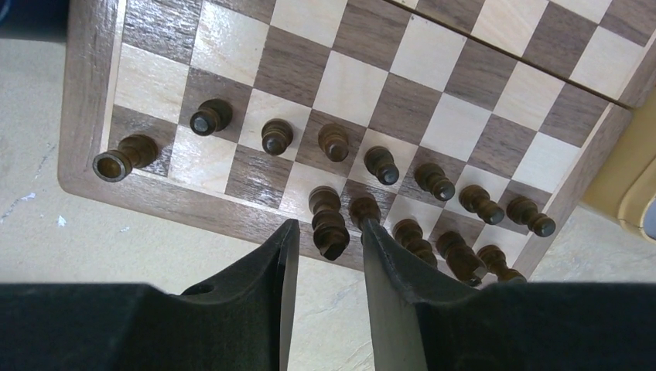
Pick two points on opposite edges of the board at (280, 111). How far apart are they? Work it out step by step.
Real size ≈ 25.5 cm
Edge pixels: (110, 67), (567, 186)
Apparent size = √((567 − 110)² + (186 − 67)²) = 472 px
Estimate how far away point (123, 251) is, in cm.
21.8
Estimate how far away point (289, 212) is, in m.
0.192
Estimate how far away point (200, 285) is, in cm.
7.7
